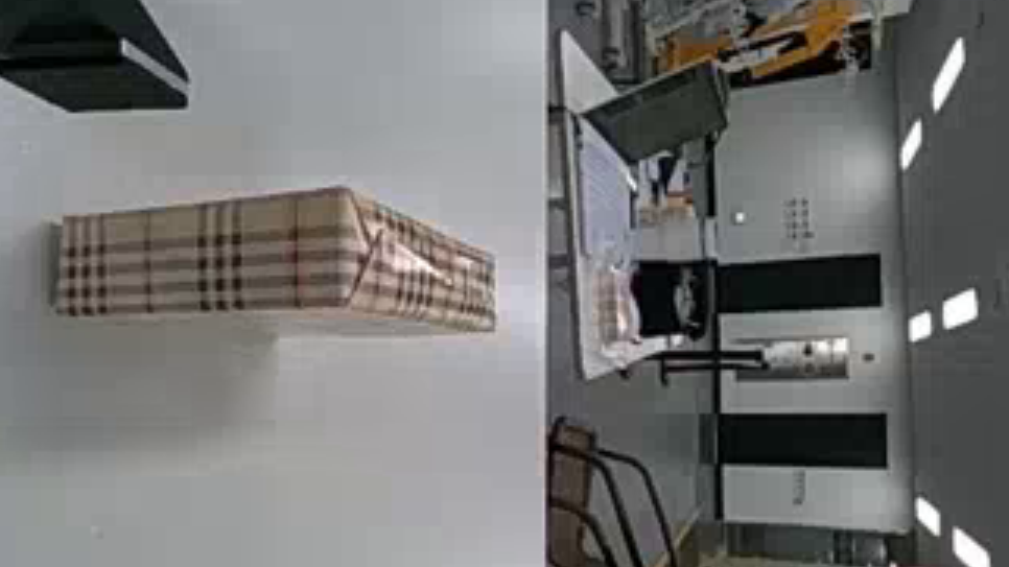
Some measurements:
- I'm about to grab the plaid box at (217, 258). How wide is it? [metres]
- approx. 0.030m
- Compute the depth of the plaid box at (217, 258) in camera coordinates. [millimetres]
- approx. 184mm
